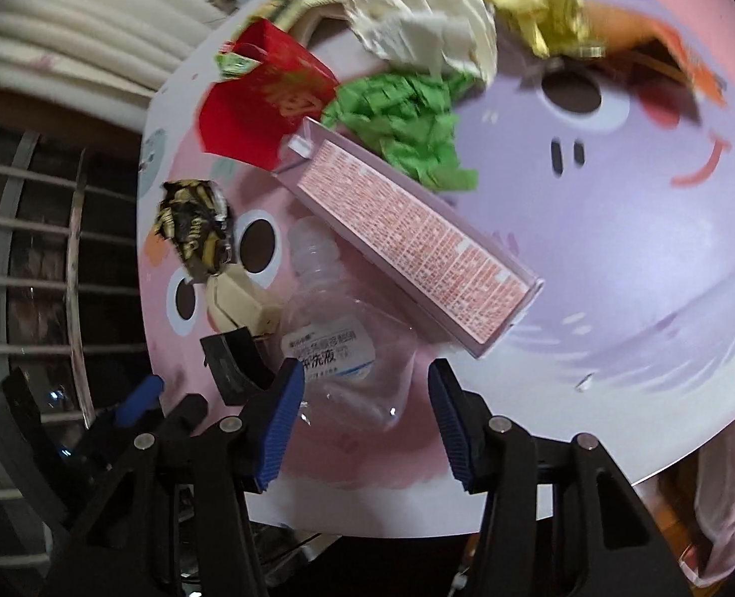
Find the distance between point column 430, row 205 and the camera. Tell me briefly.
Roughly 10.3 centimetres.
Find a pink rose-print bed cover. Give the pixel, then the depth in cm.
I don't see any pink rose-print bed cover in this image.
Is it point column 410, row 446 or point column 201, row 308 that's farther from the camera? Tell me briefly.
Looks like point column 201, row 308.
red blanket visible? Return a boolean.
False
